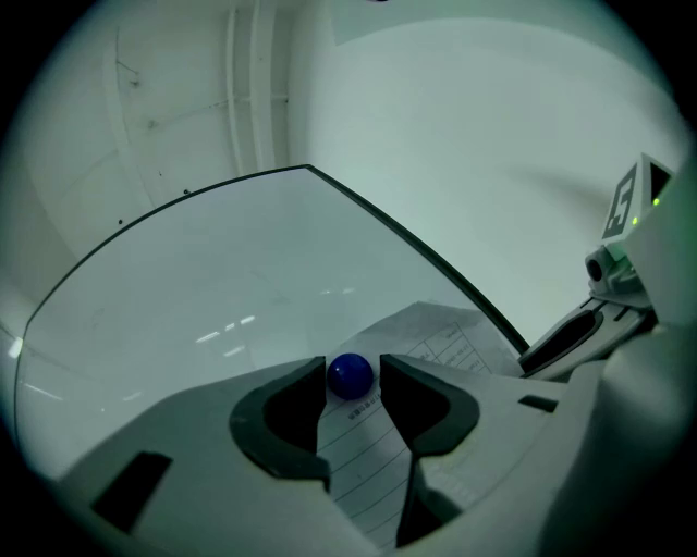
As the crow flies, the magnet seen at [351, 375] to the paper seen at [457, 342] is 9.4cm.
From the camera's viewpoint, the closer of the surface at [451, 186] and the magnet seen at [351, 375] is the magnet seen at [351, 375].
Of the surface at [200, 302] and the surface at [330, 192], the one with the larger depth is the surface at [330, 192].
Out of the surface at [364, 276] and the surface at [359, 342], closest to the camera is the surface at [359, 342].
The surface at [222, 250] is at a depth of 16.2cm.
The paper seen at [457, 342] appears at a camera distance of 12.1cm.
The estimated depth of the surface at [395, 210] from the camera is 76.1cm.
